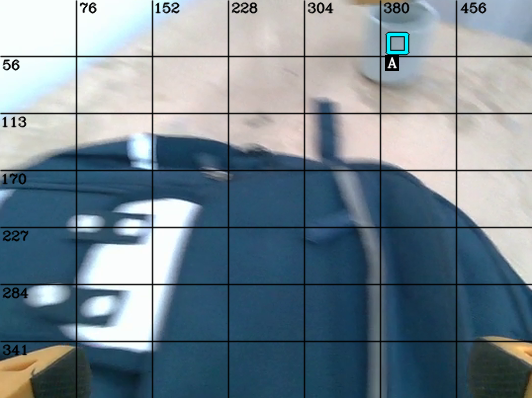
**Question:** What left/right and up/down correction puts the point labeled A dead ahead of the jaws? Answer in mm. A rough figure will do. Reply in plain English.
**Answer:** Correction is 130 mm to the right and 60 mm up.

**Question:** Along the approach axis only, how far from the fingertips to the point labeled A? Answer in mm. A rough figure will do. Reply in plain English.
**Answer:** The point labeled A: 400 mm.

